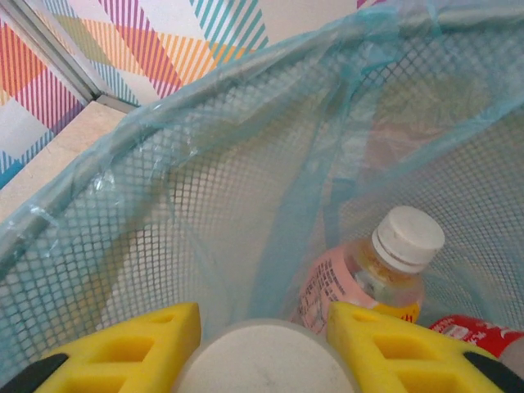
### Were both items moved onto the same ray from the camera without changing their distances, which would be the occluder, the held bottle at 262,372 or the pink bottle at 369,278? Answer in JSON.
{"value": "the held bottle"}

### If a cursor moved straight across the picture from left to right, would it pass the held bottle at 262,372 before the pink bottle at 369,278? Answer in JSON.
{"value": "yes"}

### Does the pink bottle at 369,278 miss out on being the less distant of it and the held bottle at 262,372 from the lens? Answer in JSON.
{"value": "yes"}

